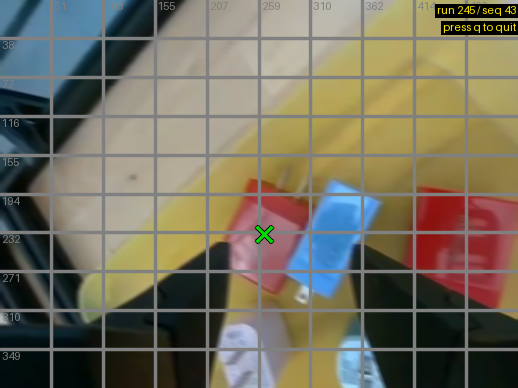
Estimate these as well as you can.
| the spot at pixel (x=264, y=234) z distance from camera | 20.4 centimetres |
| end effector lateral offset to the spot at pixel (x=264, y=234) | Left: 0.6 centimetres |
